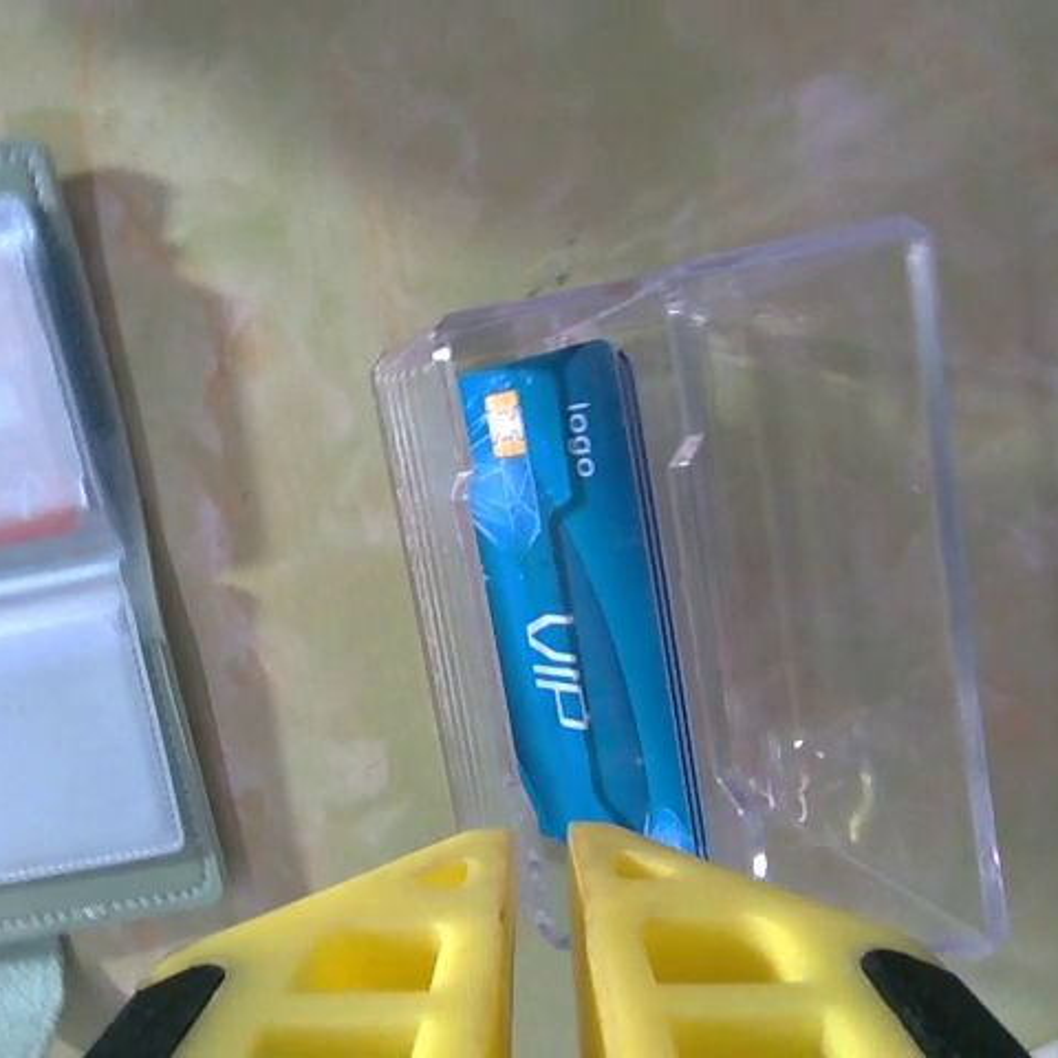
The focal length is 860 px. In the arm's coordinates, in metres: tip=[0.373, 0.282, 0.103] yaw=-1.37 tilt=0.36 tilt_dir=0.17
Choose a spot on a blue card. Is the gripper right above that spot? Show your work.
Blue card: pixel (560, 497)
Going straight down, the gripper lands at: (535, 712)
Gap right in the image ≈ 0.005 m
Gap up in the image ≈ 0.038 m
Image right, in the arm's axes = (cos(yaw), sin(yaw)) = (cos(-1.37), sin(-1.37)) = (0.199, -0.980)
Image up, in the arm's axes = (-sin(yaw), cos(yaw)) = (0.980, 0.199)
Move = gap right * image right + gap up * image up = 0.005 * (0.199, -0.980) + 0.038 * (0.980, 0.199) = (0.038, 0.003) m
New position = tip + move = (0.373, 0.282) + (0.038, 0.003) = (0.411, 0.285) m
Distance to move = sqrt(0.038^2 + 0.003^2) = 0.038 m
Lined up (within 0.02 m)? 0.038 >= 0.02, so no
